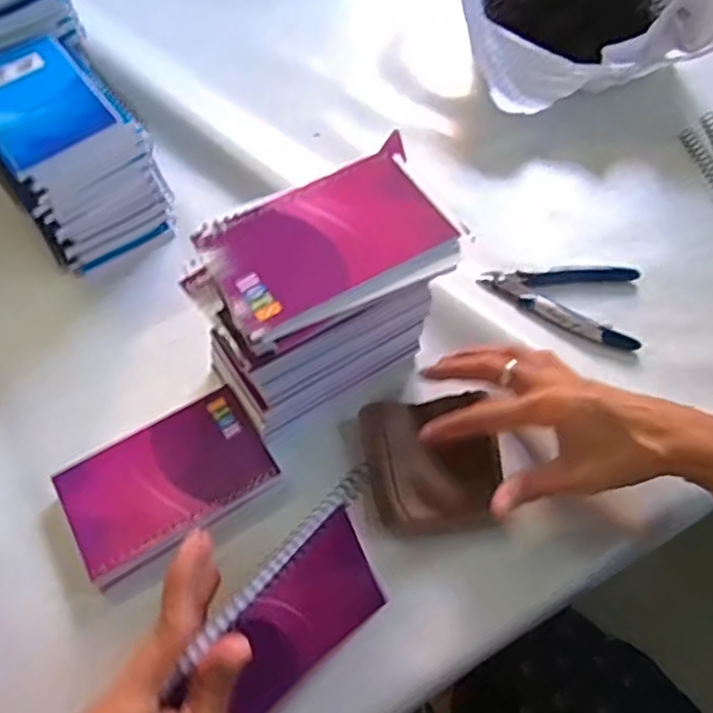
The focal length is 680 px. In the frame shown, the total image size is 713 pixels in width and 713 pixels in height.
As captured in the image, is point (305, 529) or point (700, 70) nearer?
point (305, 529)

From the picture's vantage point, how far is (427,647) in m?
0.40

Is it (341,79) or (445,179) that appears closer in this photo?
(445,179)

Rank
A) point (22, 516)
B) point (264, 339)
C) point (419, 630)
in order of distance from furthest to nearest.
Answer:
point (22, 516), point (419, 630), point (264, 339)

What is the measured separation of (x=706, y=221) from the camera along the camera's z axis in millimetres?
552

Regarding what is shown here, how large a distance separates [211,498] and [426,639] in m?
0.16

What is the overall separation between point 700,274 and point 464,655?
33.7 centimetres

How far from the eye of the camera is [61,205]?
496 millimetres

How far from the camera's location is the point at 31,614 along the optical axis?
408mm

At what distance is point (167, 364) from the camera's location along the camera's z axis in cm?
51.6

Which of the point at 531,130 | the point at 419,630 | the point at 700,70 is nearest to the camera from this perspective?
the point at 419,630

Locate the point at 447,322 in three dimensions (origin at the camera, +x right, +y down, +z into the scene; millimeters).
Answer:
(69, -26, 509)

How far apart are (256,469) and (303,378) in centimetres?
6.8

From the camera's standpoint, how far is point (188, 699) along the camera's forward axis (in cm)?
30.3

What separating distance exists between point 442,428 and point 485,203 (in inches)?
9.62

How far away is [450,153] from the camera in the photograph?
60.9 cm

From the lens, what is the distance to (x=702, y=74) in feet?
2.16

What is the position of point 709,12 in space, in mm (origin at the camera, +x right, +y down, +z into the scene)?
(324, -315, 621)

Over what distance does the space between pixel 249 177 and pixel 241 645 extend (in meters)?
0.41

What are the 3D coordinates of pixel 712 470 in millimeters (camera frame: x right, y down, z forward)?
(193, 62, 368)

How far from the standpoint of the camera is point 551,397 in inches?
15.31

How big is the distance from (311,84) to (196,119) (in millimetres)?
123

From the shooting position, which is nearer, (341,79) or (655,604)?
(655,604)
